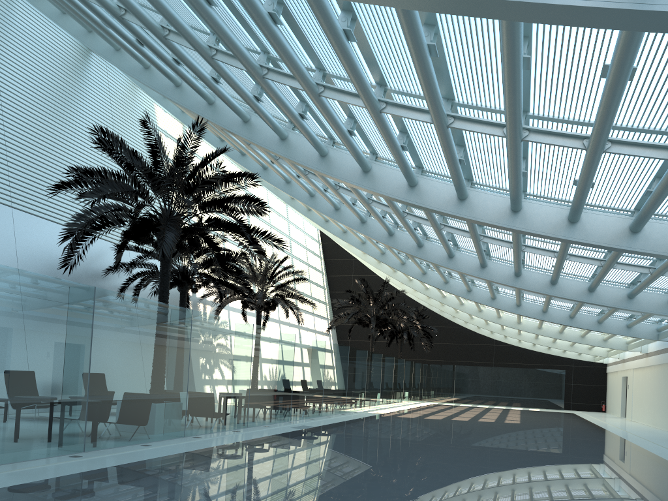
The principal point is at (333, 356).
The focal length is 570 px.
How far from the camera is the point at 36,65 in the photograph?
58.8 feet

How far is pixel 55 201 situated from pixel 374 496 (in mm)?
15403

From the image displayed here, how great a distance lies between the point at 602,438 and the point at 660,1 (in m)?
16.0

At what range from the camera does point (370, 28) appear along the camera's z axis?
248 inches

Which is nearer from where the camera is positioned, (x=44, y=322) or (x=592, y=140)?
(x=592, y=140)

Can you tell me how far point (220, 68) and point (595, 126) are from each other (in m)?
5.69

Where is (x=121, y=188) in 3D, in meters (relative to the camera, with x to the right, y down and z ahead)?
(-4.24, -3.36, 11.35)

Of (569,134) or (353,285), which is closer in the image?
(569,134)

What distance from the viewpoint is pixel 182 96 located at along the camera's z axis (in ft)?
39.8

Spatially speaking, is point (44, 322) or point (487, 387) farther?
point (487, 387)

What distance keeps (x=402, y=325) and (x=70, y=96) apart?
23.2 metres

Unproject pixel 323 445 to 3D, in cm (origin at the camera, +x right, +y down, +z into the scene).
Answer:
(-23, 187, 1190)

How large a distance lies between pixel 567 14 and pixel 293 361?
13667mm

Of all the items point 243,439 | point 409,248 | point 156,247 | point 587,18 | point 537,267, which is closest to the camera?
point 587,18

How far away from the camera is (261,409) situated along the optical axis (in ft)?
49.8

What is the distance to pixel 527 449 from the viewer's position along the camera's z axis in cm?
1334

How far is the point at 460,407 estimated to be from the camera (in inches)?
1370

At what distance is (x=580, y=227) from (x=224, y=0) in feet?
21.1

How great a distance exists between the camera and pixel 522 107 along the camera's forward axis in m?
6.28

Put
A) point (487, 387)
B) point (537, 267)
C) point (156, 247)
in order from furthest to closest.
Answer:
point (487, 387) > point (537, 267) > point (156, 247)

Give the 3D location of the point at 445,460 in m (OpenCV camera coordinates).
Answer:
(2.07, 1.95, 10.59)

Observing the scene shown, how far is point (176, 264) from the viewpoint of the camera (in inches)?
736

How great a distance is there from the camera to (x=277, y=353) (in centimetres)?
1598
